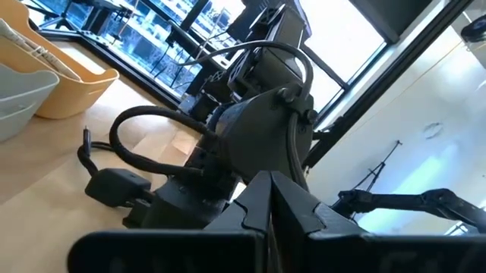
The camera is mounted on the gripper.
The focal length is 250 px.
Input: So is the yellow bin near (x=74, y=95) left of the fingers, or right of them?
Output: left
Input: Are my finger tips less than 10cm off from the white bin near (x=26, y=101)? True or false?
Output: false
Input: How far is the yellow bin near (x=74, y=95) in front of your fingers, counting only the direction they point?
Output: 9.6in
